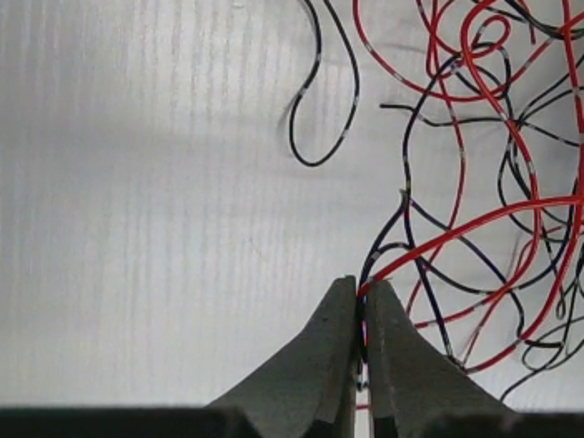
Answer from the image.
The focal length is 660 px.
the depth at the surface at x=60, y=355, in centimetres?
23.4

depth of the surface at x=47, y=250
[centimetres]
22.0

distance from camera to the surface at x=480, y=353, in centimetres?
30.3

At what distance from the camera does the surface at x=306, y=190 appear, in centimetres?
24.5

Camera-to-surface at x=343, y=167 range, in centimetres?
24.7

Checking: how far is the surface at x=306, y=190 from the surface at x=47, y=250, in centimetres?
9.0

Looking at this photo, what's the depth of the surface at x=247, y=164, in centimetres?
23.4

